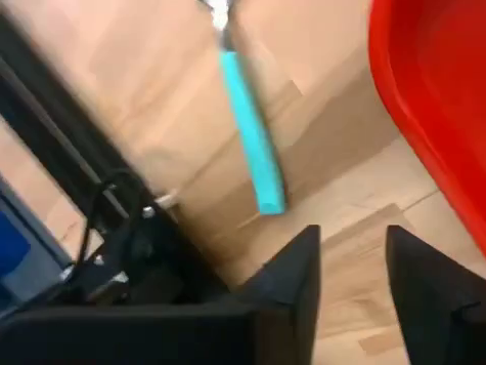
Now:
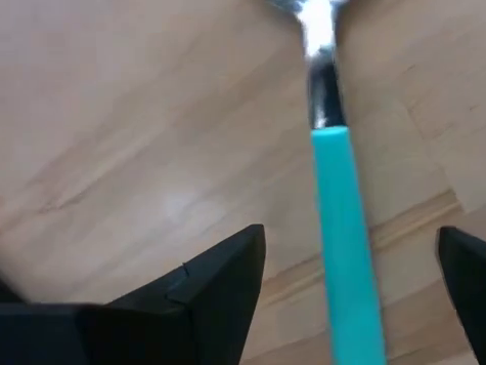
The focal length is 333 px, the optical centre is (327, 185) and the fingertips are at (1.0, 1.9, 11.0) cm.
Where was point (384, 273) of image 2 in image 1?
[275, 133]
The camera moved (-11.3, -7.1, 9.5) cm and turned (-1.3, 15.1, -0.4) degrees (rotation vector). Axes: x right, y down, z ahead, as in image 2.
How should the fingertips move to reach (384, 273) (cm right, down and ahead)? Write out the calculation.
In image 1: (275, 133)
Lens distortion: small
Corrected for the turn = (275, 133) rotated by (1.3, -15.1, 0.4) degrees = (179, 120)
Shift in x = 179 - 384 = -205 px
Pixels from centre = 179 - 327 = -148 px
Depth = (focal length * move right - pixels from centre * move ahead) / shift = (333 * (-11.3) - (-148) * 9.5) / (-205) = (-3762.9 - (-1406)) / (-205) = -2356.9 / (-205) = 11.5 cm
Right of the camera = (x - centre x) * depth / focal length = (384 - 327) * 11.5 / 333 = 2.0 cm
Down from the camera = (y - centre y) * depth / focal length = (273 - 185) * 11.5 / 333 = 3.0 cm
Offset = (right, down, depth) - fingertips = (2.0, 3.0, 11.5) - (1.0, 1.9, 11.0) = (1.0, 1.1, 0.5) cm
Between the fingers? maybe
